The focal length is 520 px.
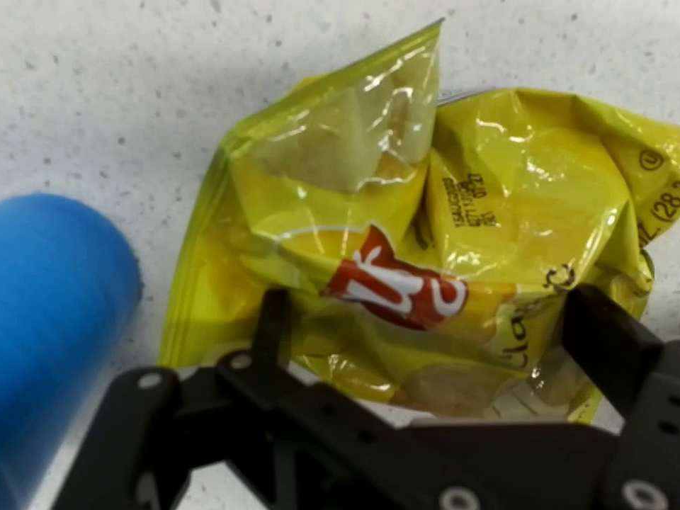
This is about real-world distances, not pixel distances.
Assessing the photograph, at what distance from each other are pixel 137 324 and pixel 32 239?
60 mm

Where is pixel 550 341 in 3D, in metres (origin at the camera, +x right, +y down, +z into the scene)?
(0.059, 0.024, 0.148)

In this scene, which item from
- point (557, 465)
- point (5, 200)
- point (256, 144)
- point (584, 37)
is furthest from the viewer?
point (5, 200)

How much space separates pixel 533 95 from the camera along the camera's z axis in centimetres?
13.8

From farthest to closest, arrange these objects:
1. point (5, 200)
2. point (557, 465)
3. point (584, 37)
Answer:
point (5, 200) > point (584, 37) > point (557, 465)

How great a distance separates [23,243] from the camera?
13.8cm

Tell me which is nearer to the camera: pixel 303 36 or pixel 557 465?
pixel 557 465

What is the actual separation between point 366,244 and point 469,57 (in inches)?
2.59

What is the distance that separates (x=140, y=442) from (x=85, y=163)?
0.364 feet

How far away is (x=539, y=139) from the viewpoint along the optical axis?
13.9cm

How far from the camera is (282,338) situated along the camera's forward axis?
0.126 meters

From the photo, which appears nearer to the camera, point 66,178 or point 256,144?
point 256,144

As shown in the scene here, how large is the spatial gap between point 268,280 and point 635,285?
0.101 metres

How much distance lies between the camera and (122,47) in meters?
0.150

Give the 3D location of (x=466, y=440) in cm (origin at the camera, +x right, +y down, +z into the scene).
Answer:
(2.2, 3.2, 9.0)

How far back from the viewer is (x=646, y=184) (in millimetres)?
135

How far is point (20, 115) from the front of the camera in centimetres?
16.0

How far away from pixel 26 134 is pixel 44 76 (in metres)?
0.021

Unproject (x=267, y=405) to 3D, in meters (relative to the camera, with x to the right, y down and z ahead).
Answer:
(-0.013, 0.028, 0.095)

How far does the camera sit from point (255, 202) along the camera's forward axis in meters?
0.130

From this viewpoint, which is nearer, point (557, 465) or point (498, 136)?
point (557, 465)

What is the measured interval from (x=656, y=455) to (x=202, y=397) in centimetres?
8.2

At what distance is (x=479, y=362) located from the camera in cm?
14.1
